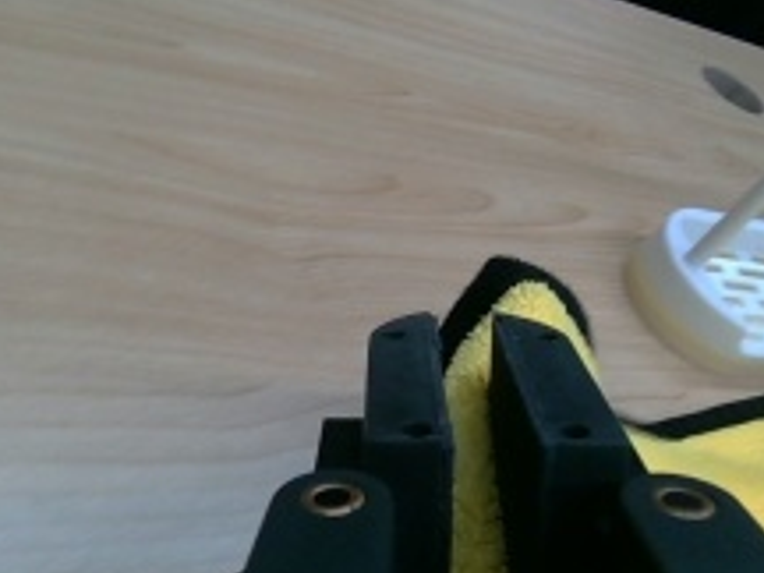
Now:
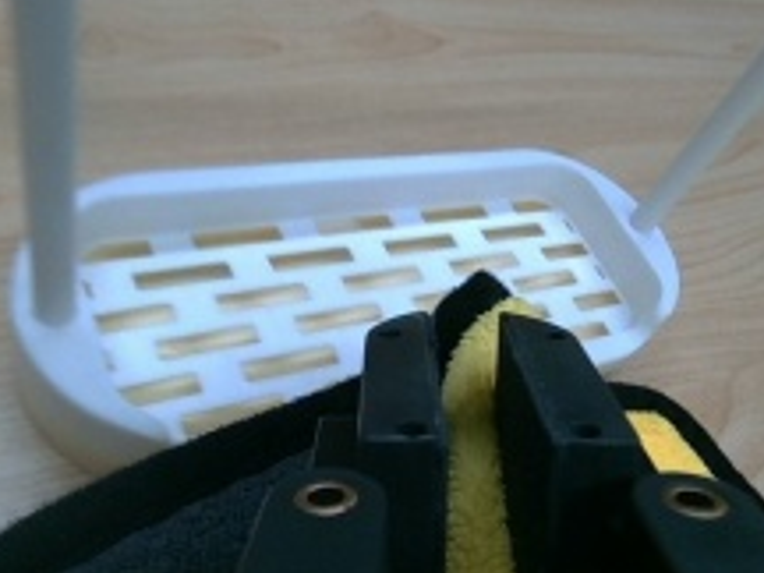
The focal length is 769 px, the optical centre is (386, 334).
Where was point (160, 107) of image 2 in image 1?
[638, 181]
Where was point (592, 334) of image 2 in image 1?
out of view
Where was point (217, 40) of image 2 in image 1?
[650, 148]
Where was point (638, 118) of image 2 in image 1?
out of view
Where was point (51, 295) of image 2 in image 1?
[707, 252]
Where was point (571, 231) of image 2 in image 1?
out of view
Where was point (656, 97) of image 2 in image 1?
out of view
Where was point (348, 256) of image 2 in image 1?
out of view
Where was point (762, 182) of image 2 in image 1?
out of view
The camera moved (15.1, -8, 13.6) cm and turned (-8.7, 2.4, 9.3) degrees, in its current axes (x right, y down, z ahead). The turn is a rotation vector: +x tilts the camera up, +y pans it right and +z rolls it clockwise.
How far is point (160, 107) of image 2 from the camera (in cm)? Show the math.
Same point in image 1: (638, 181)
Lens distortion: small
Corrected for the turn = (638, 181) rotated by (8.7, -2.4, -9.3) degrees = (575, 20)
Shift in x = 575 - 160 = 415 px
Pixels from centre = 575 - 386 = 189 px
Depth = (focal length * move right - pixels from centre * move ahead) / shift = (769 * 15.1 - 189 * 13.6) / 415 = (11611.9 - 2570.4) / 415 = 9041.5 / 415 = 21.8 cm
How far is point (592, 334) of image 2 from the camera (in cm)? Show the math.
Same point in image 1: out of view, so can't triangulate
Estimated depth: about 20.3 cm
